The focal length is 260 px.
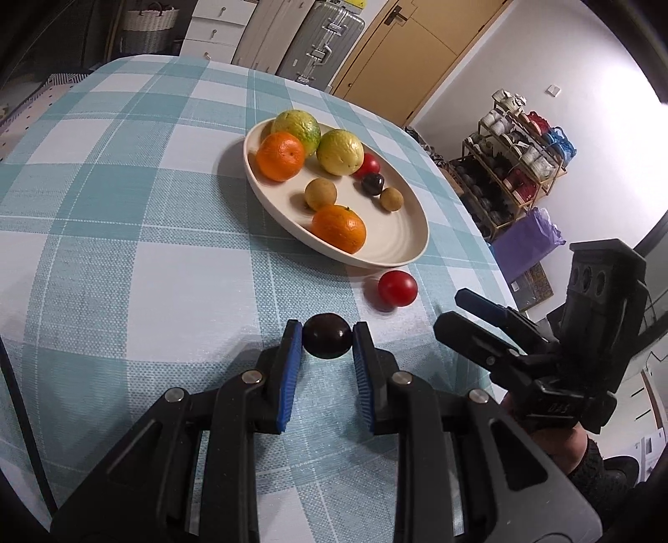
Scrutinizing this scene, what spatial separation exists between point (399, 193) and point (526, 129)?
6.090 ft

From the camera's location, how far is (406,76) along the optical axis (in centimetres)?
192.4

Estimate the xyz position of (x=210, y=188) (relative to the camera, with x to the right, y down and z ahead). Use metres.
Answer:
(-0.101, -0.064, 0.198)

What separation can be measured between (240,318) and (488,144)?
2.123 m

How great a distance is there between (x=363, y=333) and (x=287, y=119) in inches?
8.73

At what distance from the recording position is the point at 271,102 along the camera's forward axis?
34.9 cm

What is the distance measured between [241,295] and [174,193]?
10.4 centimetres

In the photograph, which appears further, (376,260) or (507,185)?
(507,185)

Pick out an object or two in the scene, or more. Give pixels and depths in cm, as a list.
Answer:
- cream plate (401, 246): 26.8 cm
- red tomato (398, 287): 20.8 cm
- dark plum (327, 336): 12.8 cm
- shoe rack (517, 162): 138.3 cm

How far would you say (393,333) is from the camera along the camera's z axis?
210 mm

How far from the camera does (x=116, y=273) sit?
123mm

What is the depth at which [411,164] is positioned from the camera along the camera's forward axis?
0.473m

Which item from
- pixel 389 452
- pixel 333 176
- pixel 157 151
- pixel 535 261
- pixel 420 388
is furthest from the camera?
pixel 535 261

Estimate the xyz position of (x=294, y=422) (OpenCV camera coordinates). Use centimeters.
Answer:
(-2.0, 9.6, 13.2)

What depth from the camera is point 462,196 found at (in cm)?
171.7

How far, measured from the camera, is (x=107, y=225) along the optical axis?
133 millimetres

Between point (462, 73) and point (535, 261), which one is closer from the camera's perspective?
point (535, 261)

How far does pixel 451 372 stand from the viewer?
0.712 ft
